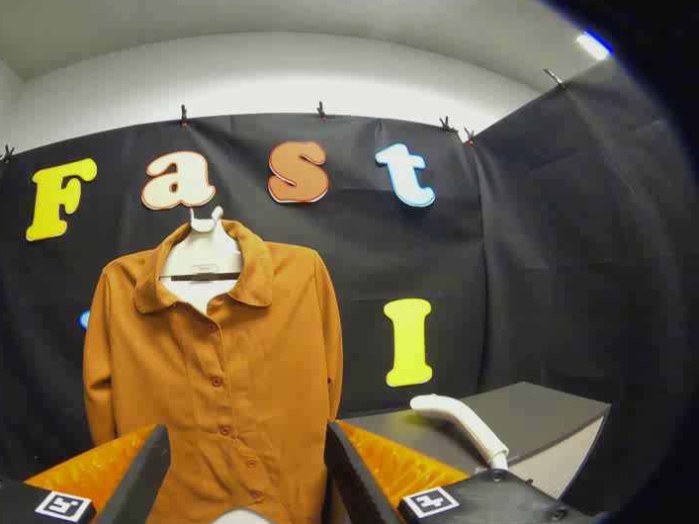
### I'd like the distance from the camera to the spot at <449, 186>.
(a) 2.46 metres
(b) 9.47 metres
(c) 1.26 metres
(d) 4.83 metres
c

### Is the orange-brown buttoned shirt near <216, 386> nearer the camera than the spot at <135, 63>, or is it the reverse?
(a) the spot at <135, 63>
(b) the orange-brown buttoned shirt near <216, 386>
b

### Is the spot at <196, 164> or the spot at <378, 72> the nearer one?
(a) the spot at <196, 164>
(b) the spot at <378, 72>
a

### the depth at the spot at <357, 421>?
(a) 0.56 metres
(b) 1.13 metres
a

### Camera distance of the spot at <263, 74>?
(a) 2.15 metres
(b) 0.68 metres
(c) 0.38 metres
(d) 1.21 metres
d

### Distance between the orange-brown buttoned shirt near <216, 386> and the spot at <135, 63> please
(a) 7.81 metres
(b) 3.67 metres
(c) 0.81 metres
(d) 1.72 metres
d

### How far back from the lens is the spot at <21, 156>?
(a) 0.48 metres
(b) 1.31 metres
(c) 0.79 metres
c

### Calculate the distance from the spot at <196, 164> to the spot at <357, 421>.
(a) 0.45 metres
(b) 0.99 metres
b

